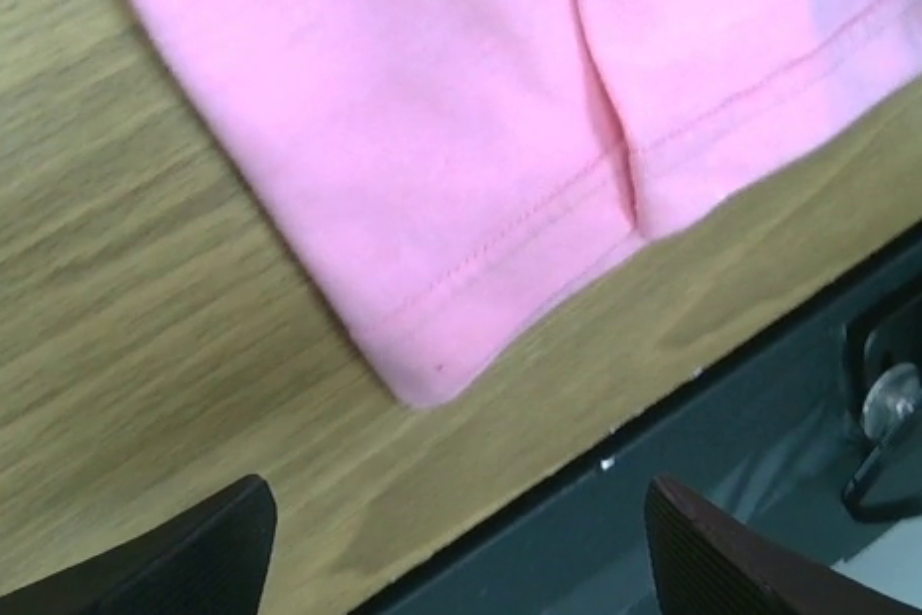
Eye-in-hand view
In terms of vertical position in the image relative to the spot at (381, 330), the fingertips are further down.
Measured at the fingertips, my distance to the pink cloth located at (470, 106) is 8 cm.
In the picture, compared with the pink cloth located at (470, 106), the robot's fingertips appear lower.
